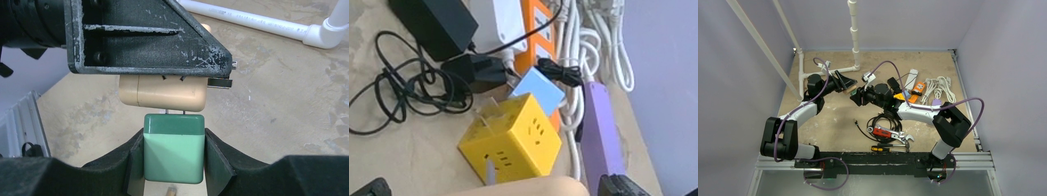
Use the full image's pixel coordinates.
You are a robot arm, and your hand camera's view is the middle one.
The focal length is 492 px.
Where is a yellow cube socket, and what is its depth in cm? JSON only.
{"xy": [512, 140], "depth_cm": 39.7}
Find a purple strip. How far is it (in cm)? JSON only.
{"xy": [600, 144], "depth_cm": 59.9}
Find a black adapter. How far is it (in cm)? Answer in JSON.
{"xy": [432, 9], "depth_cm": 39.5}
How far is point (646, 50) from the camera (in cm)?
82.8
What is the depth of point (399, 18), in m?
0.405
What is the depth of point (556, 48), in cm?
57.8
